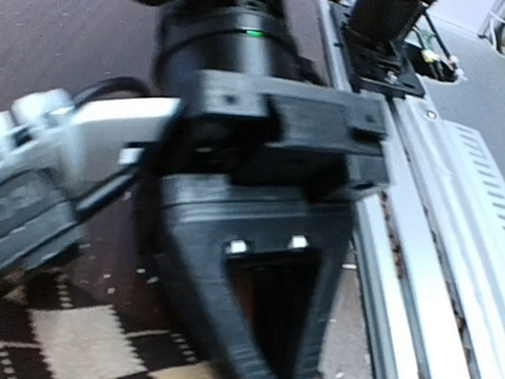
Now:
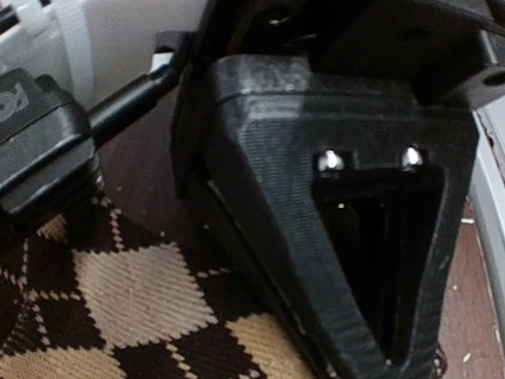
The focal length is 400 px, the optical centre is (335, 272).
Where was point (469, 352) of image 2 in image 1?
[342, 372]
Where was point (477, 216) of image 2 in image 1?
[359, 263]
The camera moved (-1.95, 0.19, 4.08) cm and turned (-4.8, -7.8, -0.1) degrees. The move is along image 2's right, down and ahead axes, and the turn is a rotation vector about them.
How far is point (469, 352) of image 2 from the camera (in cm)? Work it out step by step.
In image 1: (342, 372)
Lens distortion: too large to triangulate
Depth ≈ 12.9 cm
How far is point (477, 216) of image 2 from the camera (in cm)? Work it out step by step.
In image 1: (359, 263)
Lens distortion: too large to triangulate
Depth ≈ 16.0 cm
